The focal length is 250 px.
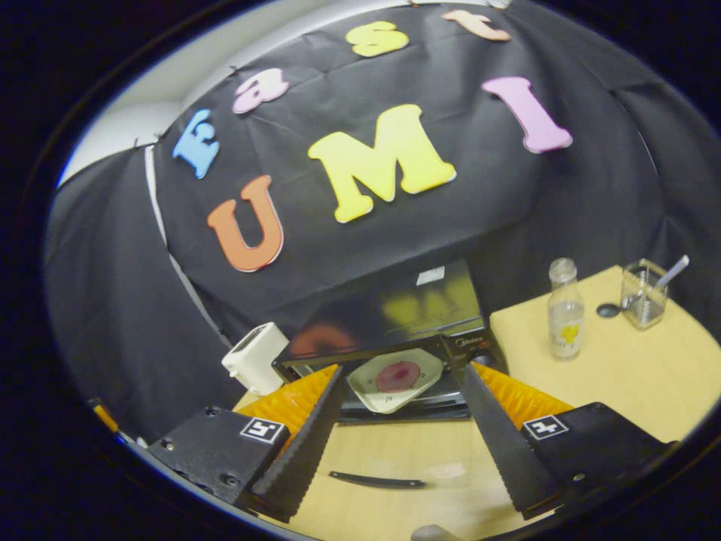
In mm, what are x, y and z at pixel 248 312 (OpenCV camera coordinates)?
(-436, 177, 840)

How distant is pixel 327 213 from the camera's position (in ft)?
2.136

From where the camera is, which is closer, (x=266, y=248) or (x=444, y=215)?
(x=444, y=215)

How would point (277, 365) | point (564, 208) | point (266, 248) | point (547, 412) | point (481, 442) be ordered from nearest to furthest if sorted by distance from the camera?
1. point (547, 412)
2. point (481, 442)
3. point (277, 365)
4. point (564, 208)
5. point (266, 248)

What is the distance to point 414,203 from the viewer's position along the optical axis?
1.965ft

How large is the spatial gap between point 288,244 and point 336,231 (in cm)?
15.7

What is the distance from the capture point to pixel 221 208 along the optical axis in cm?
71.8

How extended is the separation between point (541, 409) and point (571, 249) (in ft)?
2.173

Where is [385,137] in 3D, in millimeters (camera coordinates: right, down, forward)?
(53, -411, 558)

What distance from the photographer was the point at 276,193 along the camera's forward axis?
0.649 m

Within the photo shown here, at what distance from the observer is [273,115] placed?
60.6 cm

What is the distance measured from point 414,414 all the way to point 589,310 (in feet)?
1.454

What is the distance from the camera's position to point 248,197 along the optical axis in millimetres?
675

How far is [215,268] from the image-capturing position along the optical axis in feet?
2.648

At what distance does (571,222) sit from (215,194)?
1125 millimetres

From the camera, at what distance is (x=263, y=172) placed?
0.641 meters

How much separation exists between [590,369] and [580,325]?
93 millimetres

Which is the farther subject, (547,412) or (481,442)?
(481,442)

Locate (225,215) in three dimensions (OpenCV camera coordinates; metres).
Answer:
(-0.475, -0.215, 0.721)

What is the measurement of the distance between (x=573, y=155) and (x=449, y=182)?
15.44 inches

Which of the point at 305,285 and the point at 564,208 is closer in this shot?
the point at 564,208

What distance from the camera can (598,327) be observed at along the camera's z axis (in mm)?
276

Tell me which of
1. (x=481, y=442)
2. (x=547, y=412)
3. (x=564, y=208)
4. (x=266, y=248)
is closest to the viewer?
(x=547, y=412)
